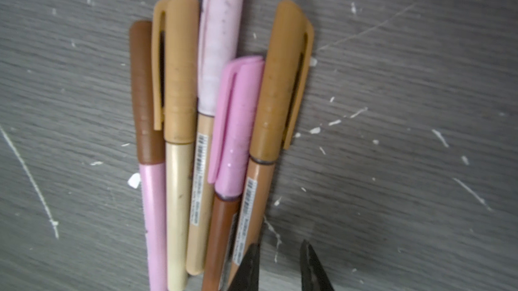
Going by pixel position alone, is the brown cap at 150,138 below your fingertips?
no

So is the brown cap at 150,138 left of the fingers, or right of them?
left

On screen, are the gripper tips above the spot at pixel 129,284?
yes

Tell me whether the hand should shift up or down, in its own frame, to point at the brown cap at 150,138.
up

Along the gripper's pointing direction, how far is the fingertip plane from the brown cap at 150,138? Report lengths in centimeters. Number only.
2.2

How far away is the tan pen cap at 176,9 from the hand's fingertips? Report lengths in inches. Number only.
4.2

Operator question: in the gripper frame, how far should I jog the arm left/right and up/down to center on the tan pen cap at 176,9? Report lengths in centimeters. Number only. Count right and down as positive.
-4.0, -9.3

